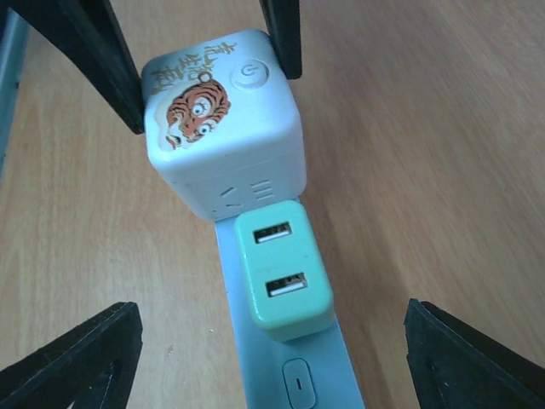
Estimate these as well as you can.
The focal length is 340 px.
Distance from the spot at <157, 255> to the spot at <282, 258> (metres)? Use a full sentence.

A straight line from the spot at <282, 258> to the spot at <157, 255> would be 0.111 metres long.

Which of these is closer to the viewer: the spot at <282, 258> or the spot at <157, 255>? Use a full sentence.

Between the spot at <282, 258> and the spot at <157, 255>, the lens is nearest to the spot at <282, 258>.

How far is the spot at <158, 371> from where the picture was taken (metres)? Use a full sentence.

From the lens, the spot at <158, 371> is about 0.164 metres away.

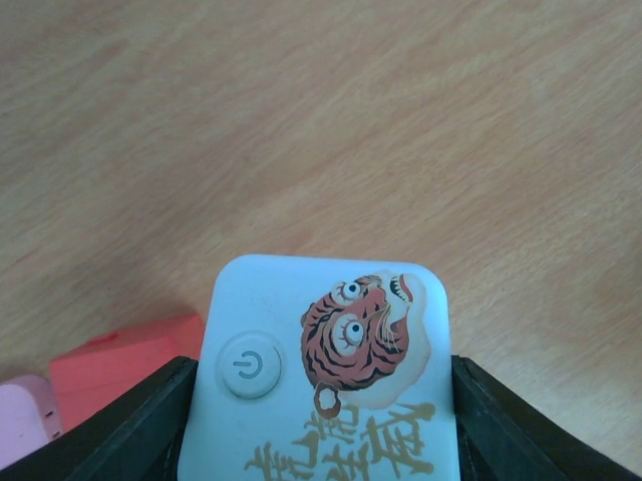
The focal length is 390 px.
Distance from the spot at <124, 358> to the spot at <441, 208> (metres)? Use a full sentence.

A straight line from the spot at <441, 208> to the spot at <124, 358> would be 0.191 metres long.

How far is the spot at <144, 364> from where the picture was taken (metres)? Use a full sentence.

From the lens, the spot at <144, 364> is about 0.179 metres away.

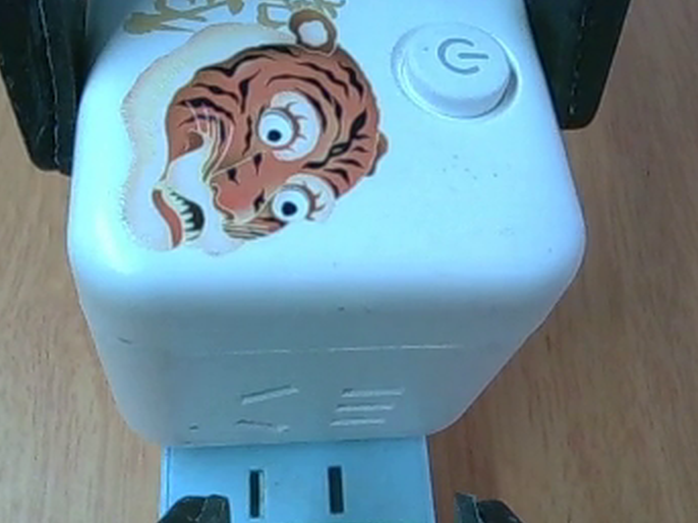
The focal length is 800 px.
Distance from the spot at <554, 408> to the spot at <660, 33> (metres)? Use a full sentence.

A straight line from the spot at <660, 33> to the spot at <554, 408> would be 0.124 metres long.

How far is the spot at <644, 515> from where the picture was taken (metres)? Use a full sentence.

From the lens, the spot at <644, 515> is about 0.160 metres away.

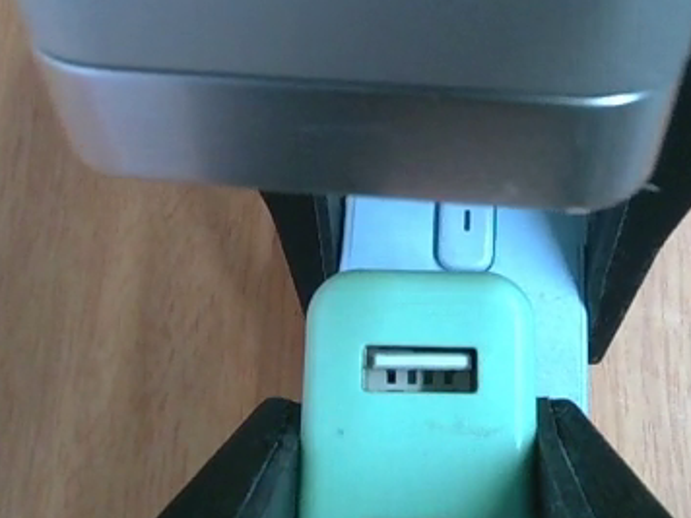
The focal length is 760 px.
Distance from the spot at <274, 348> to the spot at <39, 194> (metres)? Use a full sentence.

A straight line from the spot at <39, 194> to the spot at <274, 348> would be 0.062 metres long.

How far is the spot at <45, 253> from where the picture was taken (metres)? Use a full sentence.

From the lens, the spot at <45, 253> is about 0.171 metres away.

